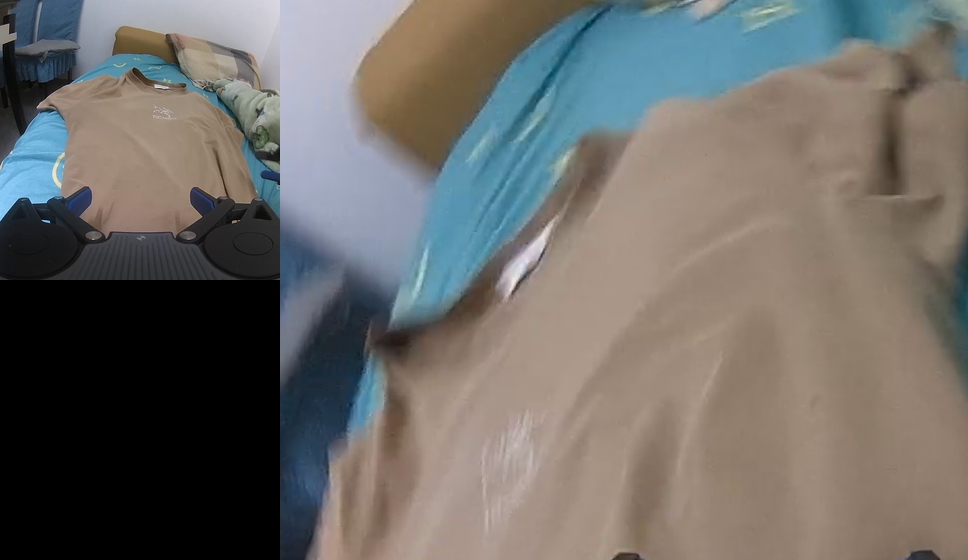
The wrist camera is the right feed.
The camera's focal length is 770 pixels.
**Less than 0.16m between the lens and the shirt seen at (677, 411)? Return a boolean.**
false

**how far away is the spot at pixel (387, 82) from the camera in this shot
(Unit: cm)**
101.5cm

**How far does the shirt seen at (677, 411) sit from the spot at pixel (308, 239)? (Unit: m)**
1.180m

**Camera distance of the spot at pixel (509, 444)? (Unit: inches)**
15.6in

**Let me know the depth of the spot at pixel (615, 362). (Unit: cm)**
35.4cm

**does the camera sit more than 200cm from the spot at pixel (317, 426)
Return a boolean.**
false

